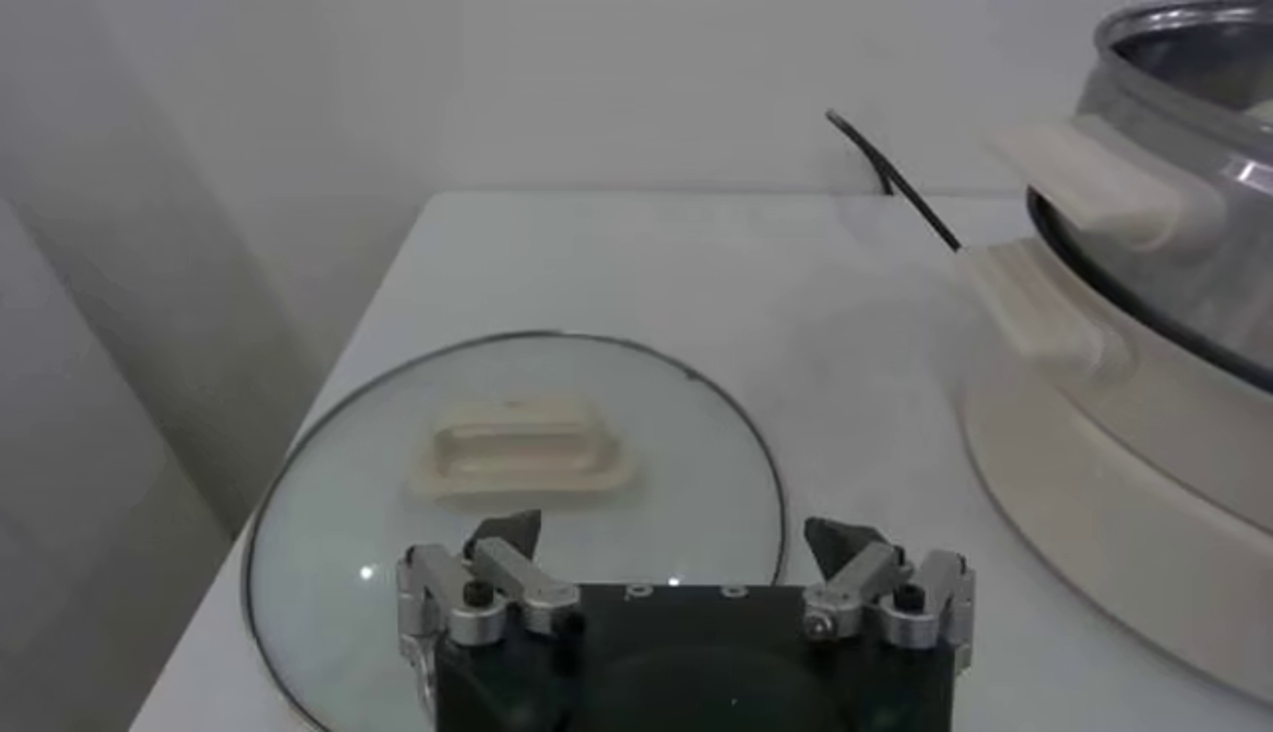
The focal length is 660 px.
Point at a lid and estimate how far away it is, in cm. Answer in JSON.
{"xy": [679, 524], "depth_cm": 35.2}
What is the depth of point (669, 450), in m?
0.390
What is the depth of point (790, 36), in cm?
55.7
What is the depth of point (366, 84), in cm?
57.7
